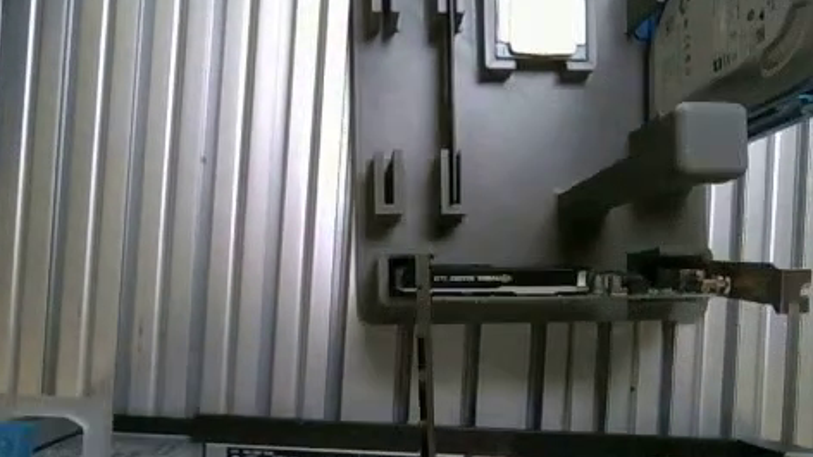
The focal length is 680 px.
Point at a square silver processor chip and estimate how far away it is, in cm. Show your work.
Location: (541, 12)
Edges: (496, 18), (586, 18)
Span in pixels = 586 - 496 = 90 px
Physical span ~ 5.2 cm
Depth = focal length * physical span / span in pixels = 680 * 5.2 / 90 = 39.3 cm
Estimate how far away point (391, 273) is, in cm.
34.5
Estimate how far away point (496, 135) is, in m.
0.391
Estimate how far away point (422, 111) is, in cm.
38.7
